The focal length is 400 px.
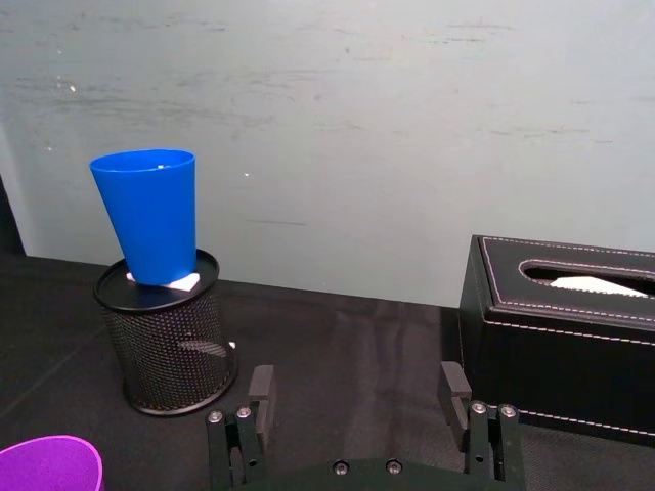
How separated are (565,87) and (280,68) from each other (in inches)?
16.97

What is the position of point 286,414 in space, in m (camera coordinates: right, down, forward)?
(-0.030, 0.124, 0.296)

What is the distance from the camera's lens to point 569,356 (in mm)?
260

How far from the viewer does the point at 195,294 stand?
0.856ft

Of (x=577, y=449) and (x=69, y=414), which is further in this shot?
(x=69, y=414)

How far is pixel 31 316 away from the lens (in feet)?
1.323

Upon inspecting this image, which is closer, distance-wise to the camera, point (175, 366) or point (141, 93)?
point (175, 366)

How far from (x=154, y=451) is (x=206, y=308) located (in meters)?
0.101

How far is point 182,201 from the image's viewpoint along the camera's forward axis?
0.252 metres

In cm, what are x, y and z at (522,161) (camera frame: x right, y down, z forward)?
(31.2, -13.6, 64.0)

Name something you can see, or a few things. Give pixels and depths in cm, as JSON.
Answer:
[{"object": "black tissue box", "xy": [562, 339], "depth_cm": 25.6}, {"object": "blue cup", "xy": [151, 215], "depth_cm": 24.4}]

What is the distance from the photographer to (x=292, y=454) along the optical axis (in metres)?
0.266

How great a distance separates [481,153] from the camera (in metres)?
0.646

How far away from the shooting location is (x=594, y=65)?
569mm

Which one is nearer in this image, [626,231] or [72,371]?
[72,371]

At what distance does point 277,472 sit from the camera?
25.0cm

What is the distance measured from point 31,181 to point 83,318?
0.603 meters

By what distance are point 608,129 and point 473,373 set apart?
0.521m
